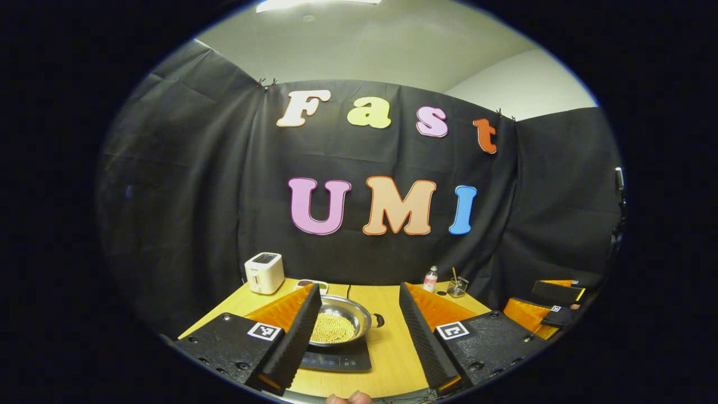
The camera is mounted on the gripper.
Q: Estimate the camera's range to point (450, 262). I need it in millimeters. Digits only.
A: 863
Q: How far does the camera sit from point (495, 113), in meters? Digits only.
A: 0.795
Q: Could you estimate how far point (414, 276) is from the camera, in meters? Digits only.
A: 0.876
